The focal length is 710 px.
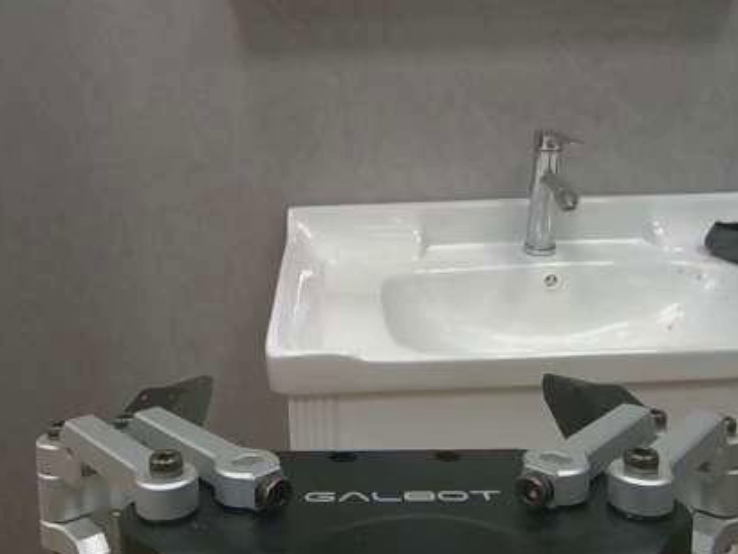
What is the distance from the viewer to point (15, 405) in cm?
126.3

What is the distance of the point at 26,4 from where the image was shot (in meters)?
1.02

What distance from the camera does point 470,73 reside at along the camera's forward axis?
1092mm

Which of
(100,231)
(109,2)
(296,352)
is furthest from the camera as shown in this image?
(100,231)

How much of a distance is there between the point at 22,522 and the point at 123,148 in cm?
76.4

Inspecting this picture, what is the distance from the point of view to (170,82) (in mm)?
1070

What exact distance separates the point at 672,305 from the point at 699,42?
0.41 m

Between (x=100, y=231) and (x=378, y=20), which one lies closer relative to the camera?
(x=378, y=20)

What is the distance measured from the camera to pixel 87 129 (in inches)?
42.94

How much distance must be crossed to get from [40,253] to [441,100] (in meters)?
0.70

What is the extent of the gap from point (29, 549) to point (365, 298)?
0.88 meters

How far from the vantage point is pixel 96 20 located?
103.3cm

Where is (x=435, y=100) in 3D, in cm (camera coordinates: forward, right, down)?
(110.4, 10.4, -27.8)

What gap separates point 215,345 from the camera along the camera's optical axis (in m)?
1.24

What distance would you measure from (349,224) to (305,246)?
3.14 inches

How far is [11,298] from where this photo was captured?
1.19 m

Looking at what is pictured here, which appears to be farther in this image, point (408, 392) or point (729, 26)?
point (729, 26)

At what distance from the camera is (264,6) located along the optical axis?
103.7 cm

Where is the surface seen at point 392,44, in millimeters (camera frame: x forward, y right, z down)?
(1068, 35, -356)

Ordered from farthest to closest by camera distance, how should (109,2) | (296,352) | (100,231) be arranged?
(100,231) → (109,2) → (296,352)

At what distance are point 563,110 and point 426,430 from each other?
605mm

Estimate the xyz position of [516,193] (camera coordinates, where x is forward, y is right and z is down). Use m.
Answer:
(1.168, 0.241, -0.137)

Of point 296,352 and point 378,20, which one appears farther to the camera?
point 378,20
